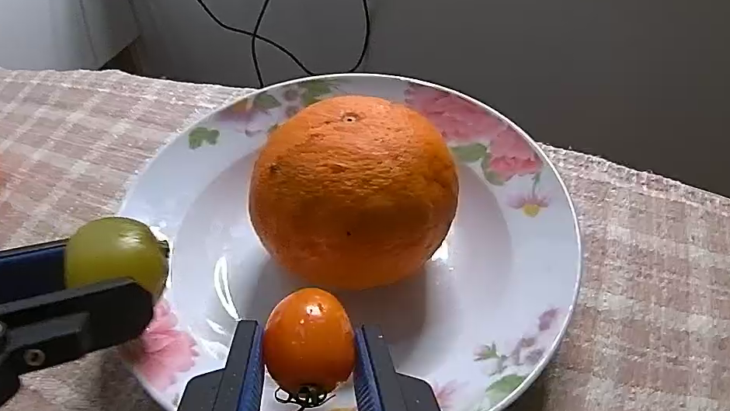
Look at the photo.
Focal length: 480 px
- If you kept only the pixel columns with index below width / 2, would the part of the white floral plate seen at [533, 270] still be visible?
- no
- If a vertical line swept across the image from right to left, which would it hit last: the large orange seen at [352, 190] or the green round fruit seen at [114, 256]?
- the green round fruit
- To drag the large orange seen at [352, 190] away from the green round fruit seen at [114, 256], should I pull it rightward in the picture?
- yes
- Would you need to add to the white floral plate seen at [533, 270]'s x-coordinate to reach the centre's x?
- no
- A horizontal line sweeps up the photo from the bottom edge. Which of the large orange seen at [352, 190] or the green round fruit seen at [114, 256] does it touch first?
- the green round fruit
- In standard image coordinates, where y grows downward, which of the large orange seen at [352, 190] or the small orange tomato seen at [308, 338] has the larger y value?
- the small orange tomato
